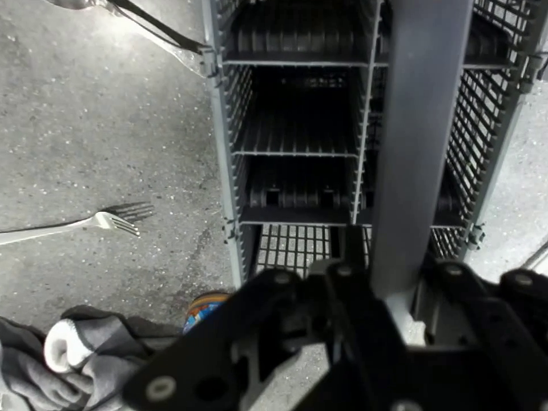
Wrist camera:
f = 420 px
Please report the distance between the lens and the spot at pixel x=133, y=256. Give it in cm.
roughly 45.1cm

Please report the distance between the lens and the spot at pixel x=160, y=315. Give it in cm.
roughly 51.0cm

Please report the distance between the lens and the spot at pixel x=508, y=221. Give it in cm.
roughly 42.8cm

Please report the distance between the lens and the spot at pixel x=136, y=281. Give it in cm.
roughly 47.4cm

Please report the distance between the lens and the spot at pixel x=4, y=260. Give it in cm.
roughly 44.9cm

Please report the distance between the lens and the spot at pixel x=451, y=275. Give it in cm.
roughly 12.2cm

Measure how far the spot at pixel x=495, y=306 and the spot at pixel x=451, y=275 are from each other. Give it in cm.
roughly 2.4cm

